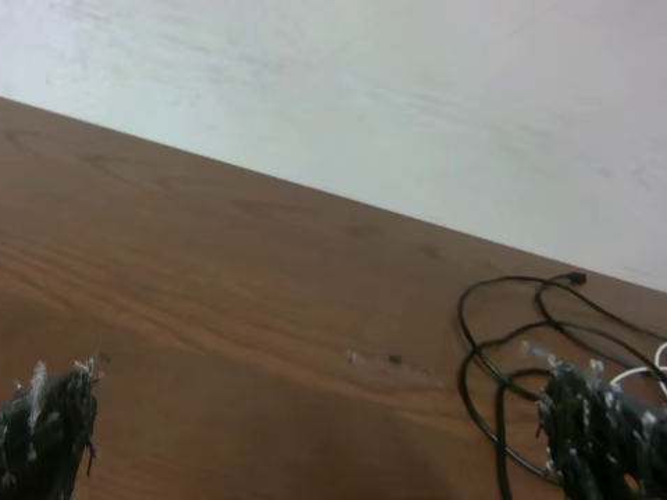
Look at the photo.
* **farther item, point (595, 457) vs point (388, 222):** Point (388, 222)
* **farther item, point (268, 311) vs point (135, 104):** Point (135, 104)
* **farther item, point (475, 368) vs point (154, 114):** Point (154, 114)
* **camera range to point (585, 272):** 61 centimeters
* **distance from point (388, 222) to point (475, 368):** 25 centimeters
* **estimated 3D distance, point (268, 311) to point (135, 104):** 40 centimeters
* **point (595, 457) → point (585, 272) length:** 61 centimeters
